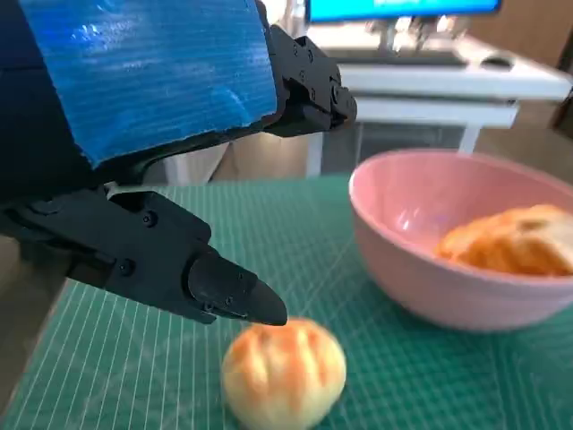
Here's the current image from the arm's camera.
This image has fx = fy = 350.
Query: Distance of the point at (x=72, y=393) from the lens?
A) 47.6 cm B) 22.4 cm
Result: B)
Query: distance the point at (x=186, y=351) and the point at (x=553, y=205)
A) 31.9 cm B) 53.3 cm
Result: A)
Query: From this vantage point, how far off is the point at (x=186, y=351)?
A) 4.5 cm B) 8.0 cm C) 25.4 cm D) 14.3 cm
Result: C)
